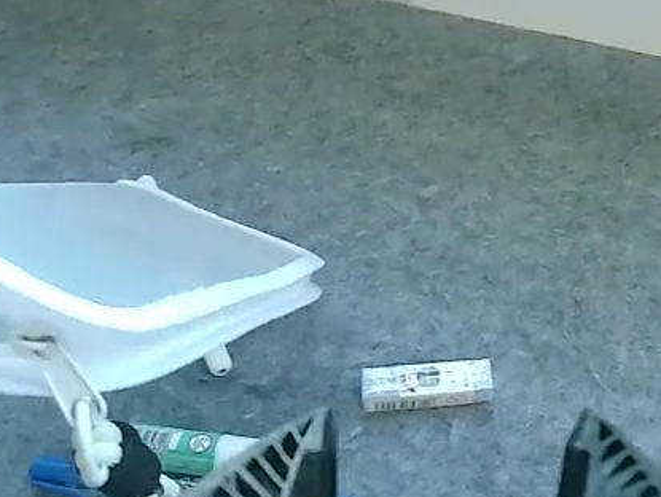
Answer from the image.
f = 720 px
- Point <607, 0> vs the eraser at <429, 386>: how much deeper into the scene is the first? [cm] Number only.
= 14.7
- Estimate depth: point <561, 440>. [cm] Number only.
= 31.3
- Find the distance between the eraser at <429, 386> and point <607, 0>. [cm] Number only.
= 30.0
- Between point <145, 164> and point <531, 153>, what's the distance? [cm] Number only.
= 23.1
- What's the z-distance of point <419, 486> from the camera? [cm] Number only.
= 30.7
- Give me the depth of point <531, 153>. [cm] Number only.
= 42.5
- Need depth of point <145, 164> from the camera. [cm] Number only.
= 44.6
